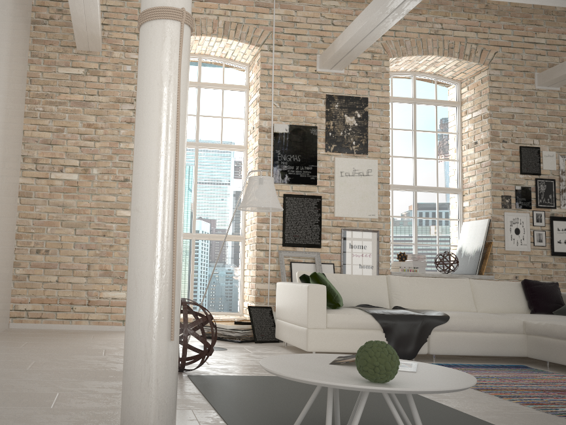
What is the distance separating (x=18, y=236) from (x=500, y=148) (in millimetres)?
6493

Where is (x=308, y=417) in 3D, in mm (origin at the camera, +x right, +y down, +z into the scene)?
(128, 1070, 3127)

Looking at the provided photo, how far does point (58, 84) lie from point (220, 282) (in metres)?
3.38

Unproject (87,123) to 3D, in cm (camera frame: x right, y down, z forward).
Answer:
(-243, -112, 700)

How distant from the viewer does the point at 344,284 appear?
633cm

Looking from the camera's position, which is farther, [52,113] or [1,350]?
[52,113]

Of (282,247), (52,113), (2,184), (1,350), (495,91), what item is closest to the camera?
(1,350)

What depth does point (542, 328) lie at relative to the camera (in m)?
5.72

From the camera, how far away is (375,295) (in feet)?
20.9

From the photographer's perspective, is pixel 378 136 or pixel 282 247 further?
pixel 378 136

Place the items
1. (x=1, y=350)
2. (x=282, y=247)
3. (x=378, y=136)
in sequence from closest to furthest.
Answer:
(x=1, y=350), (x=282, y=247), (x=378, y=136)

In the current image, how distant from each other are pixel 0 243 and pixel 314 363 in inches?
171

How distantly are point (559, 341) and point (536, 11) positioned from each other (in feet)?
17.6

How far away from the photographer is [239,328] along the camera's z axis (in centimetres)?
642

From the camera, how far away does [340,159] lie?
7860 mm

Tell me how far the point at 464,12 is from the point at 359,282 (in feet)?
14.8

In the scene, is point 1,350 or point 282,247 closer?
point 1,350

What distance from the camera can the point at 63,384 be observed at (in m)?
3.55

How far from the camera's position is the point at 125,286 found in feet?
22.8

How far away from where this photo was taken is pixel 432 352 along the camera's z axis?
5656 millimetres

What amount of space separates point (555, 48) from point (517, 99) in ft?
3.27

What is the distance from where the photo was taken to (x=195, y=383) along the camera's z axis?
3845mm

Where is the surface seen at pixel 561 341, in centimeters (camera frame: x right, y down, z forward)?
(236, 111, 551)
